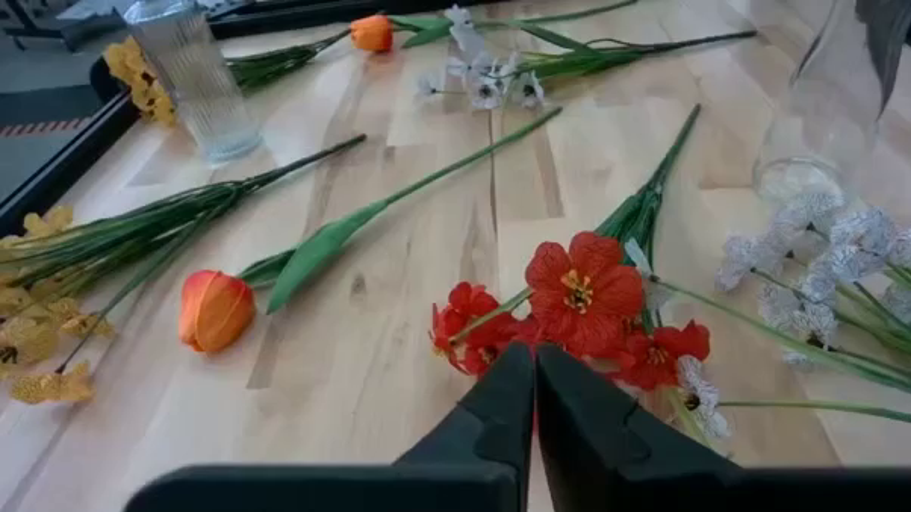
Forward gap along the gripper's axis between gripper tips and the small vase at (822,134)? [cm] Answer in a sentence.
Along the gripper's pointing direction, the small vase at (822,134) lies ahead of the fingertips by 19.3 cm.
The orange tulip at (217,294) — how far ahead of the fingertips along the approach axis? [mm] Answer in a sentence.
The fingertips would come level with the orange tulip at (217,294) after a forward move of 144 mm.
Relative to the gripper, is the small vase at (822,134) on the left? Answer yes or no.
no
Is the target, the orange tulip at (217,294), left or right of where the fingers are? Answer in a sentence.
The orange tulip at (217,294) lies to the gripper's left.
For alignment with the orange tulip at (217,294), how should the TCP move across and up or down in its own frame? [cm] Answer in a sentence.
The alignment correction needed for the orange tulip at (217,294) in the end effector's frame is 15.6 cm to the left and 4.2 cm down.
